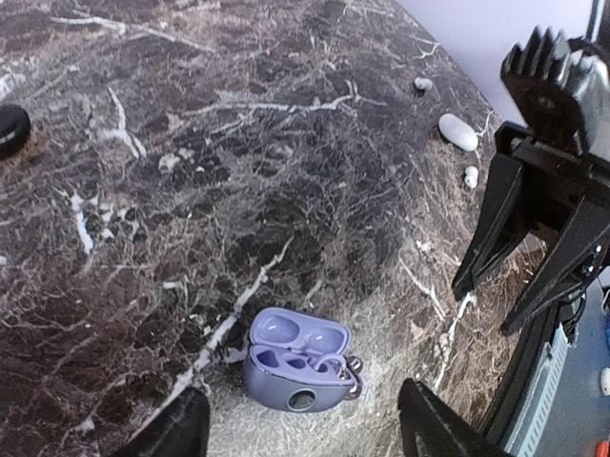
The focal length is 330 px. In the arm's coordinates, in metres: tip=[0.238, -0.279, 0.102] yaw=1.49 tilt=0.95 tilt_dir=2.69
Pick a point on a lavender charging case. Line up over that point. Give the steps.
Lavender charging case: pixel (280, 380)
Where the gripper would land: (230, 389)
Gap right in the picture ≈ 0.017 m
Gap up in the picture ≈ 0.006 m
Picture right, in the arm's axes = (cos(yaw), sin(yaw)) = (cos(1.49), sin(1.49)) = (0.081, 0.997)
Picture up, in the arm's axes = (-sin(yaw), cos(yaw)) = (-0.997, 0.081)
Move = gap right * picture right + gap up * picture up = 0.017 * (0.081, 0.997) + 0.006 * (-0.997, 0.081) = (-0.005, 0.017) m
Goal = tip + move = (0.238, -0.279) + (-0.005, 0.017) = (0.233, -0.262) m
Distance to move = sqrt((-0.005)^2 + 0.017^2) = 0.018 m
Lined up already (within 0.02 m)? 0.018 < 0.02, so yes
